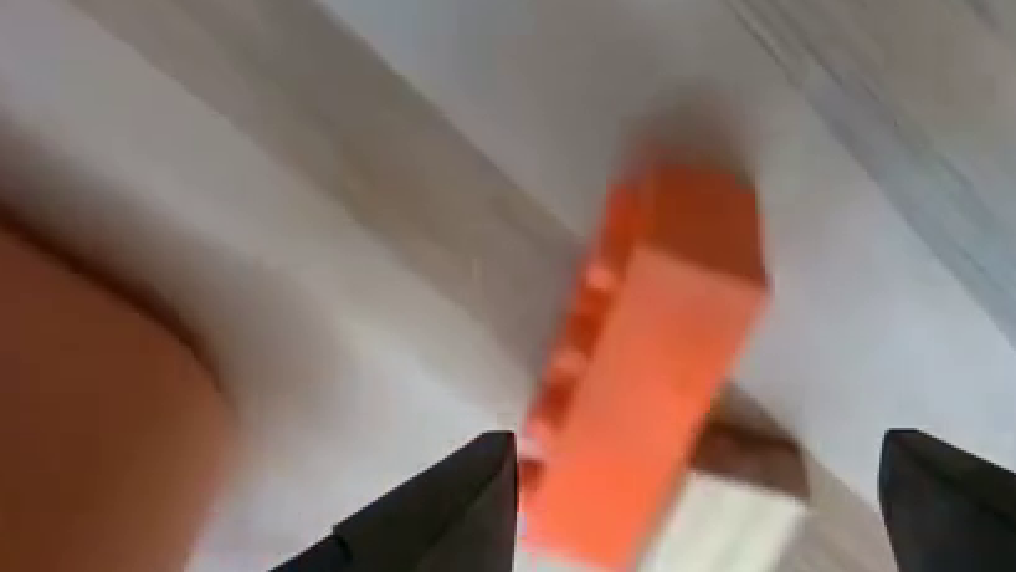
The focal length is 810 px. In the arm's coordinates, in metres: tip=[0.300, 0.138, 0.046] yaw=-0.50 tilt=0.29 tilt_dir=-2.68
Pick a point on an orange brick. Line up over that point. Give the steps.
Orange brick: pixel (642, 374)
Spot straight below the gripper: (705, 417)
Gap right in the picture ~ -0.009 m
Gap up in the picture ~ 0.008 m
Picture right, in the arm's axes = (cos(yaw), sin(yaw)) = (cos(-0.50), sin(-0.50)) = (0.878, -0.479)
Picture up, in the arm's axes = (-sin(yaw), cos(yaw)) = (0.479, 0.878)
Move = gap right * picture right + gap up * picture up = -0.009 * (0.878, -0.479) + 0.008 * (0.479, 0.878) = (-0.004, 0.011) m
New position = tip + move = (0.300, 0.138) + (-0.004, 0.011) = (0.296, 0.149) m
Distance to move = sqrt((-0.004)**2 + 0.011**2) = 0.012 m
Lined up to begin with (within 0.02 m)? 0.012 < 0.02, so yes
